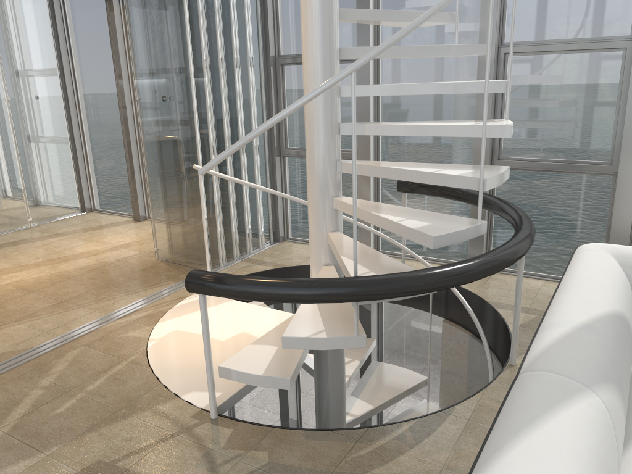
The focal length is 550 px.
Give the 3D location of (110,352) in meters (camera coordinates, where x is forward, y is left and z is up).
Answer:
(3.08, 1.16, -0.65)

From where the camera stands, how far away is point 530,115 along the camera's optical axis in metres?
3.72

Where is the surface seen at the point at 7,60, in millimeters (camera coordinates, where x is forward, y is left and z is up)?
(5388, 3035, 1734)

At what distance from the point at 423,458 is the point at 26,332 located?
2.52m

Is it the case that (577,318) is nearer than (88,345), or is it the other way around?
(577,318)

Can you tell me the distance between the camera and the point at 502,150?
12.7 ft

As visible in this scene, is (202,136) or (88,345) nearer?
(88,345)

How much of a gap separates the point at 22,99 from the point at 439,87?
455cm

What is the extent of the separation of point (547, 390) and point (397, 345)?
357cm

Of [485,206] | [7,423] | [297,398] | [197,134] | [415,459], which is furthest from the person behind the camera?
[297,398]

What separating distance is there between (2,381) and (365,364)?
114 inches

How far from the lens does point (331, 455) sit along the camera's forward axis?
7.18 feet

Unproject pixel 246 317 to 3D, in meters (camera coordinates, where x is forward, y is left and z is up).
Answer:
(3.47, 0.44, -0.51)

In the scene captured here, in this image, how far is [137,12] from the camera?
4.03 m

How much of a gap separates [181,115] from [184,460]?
102 inches

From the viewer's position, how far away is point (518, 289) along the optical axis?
8.84ft

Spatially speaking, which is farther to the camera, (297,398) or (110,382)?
(297,398)

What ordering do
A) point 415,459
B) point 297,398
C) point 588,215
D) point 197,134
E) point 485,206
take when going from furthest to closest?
point 297,398 → point 197,134 → point 588,215 → point 485,206 → point 415,459

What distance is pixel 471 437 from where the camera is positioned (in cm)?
227

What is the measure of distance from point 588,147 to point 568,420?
284 centimetres

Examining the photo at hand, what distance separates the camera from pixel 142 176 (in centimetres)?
584

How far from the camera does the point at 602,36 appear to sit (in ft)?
11.1

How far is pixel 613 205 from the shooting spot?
3.57 metres
